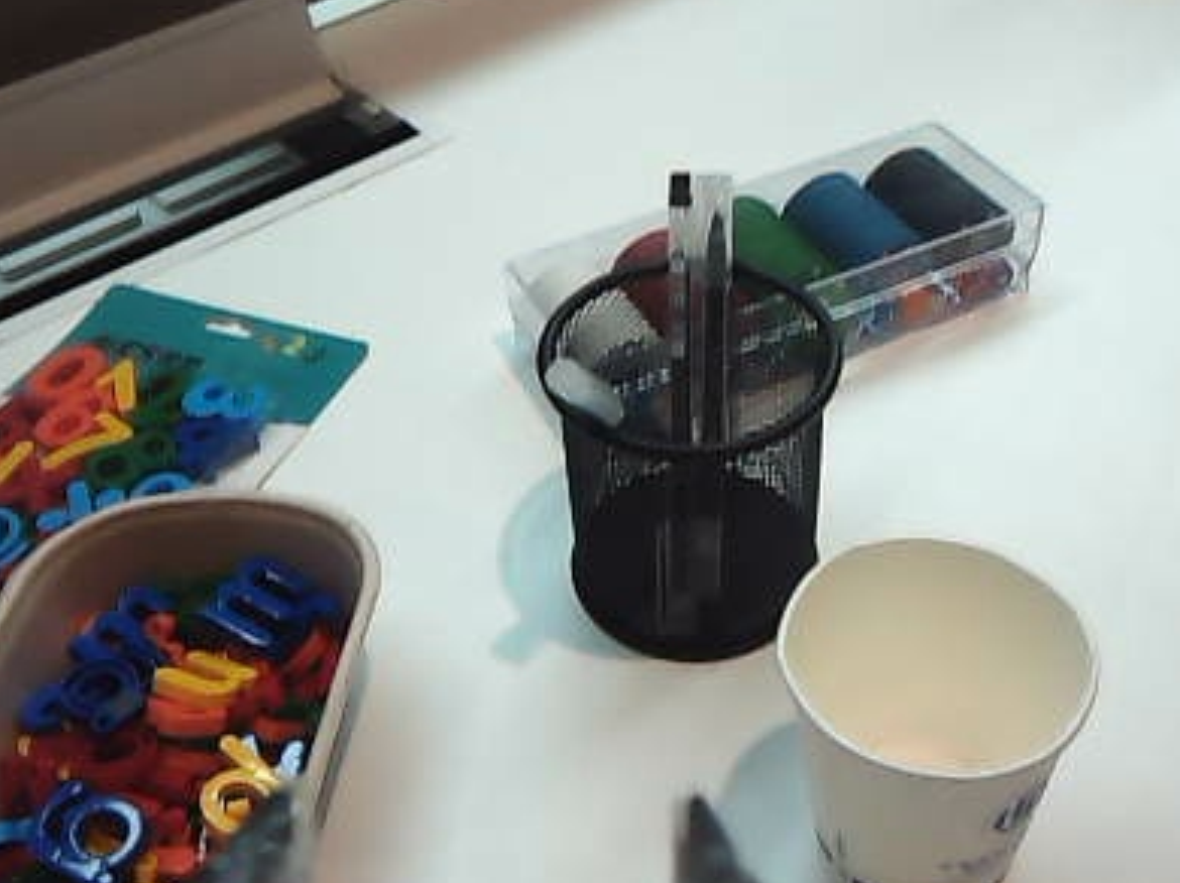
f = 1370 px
Input: To turn away from the white paper cup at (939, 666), should the wrist camera pan left or right?
Output: Left
Input: Suppose the white paper cup gets flicked horizontally so it leaves the picture as soon as possible. Does it go right or left?
Output: Right
